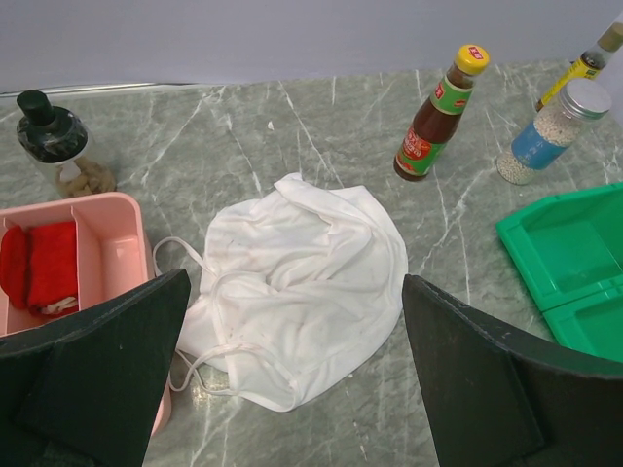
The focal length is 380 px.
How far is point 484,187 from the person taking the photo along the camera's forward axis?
1.814ft

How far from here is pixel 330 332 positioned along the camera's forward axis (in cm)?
41.2

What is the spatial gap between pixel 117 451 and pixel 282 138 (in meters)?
0.49

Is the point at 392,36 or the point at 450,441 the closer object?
the point at 450,441

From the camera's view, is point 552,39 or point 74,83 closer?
point 74,83

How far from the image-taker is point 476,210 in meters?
0.53

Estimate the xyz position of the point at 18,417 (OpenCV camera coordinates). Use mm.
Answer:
(-49, 31, 64)

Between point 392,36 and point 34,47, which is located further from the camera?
point 392,36

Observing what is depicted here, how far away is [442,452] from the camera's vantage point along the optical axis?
10.4 cm

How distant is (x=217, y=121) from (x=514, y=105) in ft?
1.62

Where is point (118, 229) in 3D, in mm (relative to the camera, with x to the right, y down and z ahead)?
(-216, -8, 426)

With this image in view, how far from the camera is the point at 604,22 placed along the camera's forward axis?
669 millimetres

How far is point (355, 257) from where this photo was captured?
452mm

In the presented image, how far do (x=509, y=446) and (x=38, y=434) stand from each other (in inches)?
3.44

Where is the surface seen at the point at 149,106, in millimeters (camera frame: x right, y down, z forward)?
(-231, -186, 543)

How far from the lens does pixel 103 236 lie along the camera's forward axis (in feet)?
1.41

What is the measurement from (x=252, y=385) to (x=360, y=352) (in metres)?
0.12

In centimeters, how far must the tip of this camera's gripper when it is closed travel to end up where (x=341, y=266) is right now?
29.6

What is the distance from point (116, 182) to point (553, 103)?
21.81 inches

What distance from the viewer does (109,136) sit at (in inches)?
20.14

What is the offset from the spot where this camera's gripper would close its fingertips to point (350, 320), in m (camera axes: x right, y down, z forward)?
(0.051, 0.077, 0.275)

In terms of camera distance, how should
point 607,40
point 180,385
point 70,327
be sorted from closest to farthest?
point 70,327 < point 180,385 < point 607,40

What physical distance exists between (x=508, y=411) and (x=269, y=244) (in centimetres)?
38.0

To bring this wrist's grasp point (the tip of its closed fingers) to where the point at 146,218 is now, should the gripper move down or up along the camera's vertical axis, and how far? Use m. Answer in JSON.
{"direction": "up", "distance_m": 0.039}

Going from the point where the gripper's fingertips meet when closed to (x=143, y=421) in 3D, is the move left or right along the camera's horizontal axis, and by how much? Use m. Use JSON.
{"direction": "left", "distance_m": 0.043}

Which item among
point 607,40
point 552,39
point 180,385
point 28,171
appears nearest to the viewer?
point 180,385

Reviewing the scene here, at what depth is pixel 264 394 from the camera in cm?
38.6
